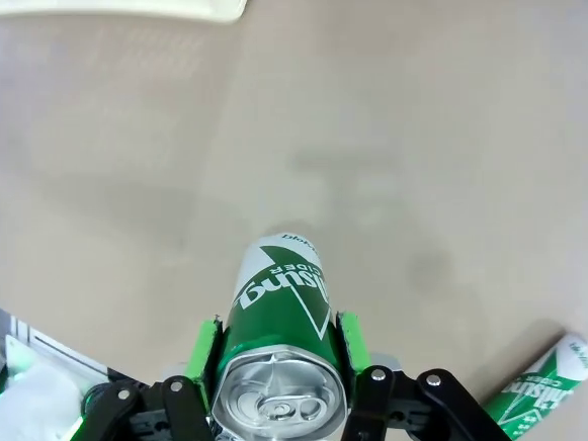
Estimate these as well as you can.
The distance from the camera to the spot at column 13, row 134 is 29.8 centimetres.
In the real scene, the spot at column 13, row 134 and the spot at column 516, row 304 are separated by 53.7 centimetres, point to point.
Measured point to point, the spot at column 414, row 271 and the spot at column 104, row 324 are 29.2 centimetres apart.
The camera sees the spot at column 552, row 438 at a depth of 30.1 centimetres.
The distance from the spot at column 492, row 203 to the spot at column 552, row 438 is 31.4 centimetres.
